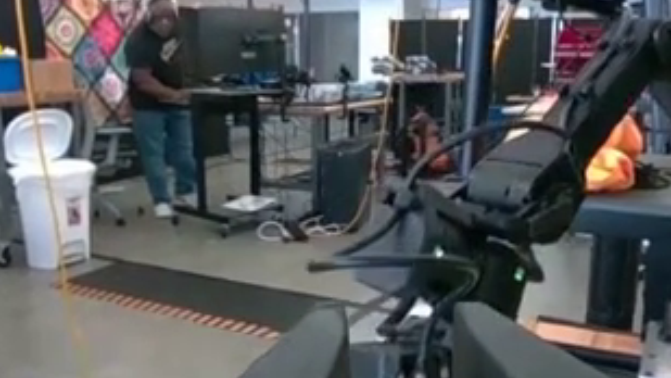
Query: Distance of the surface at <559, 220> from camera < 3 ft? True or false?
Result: true
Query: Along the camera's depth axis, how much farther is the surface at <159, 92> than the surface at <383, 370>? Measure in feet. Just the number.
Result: 14.4
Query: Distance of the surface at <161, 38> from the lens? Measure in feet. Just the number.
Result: 15.8
